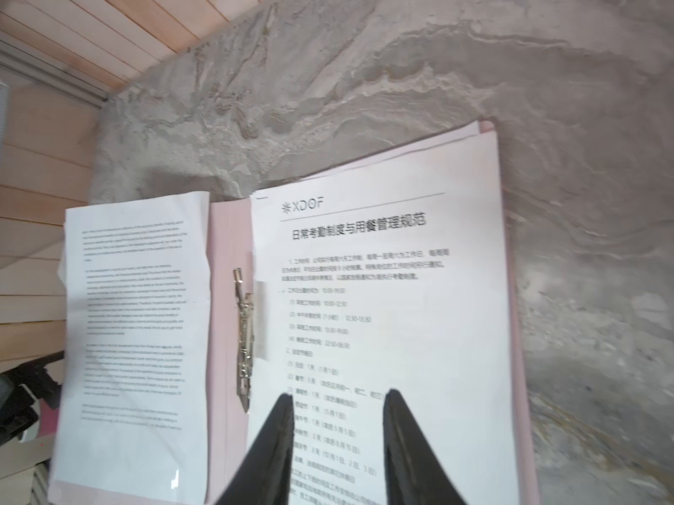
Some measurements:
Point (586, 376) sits 5.8 in from the camera.
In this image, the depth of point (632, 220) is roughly 5.7 in.
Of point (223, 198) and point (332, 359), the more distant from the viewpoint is point (223, 198).
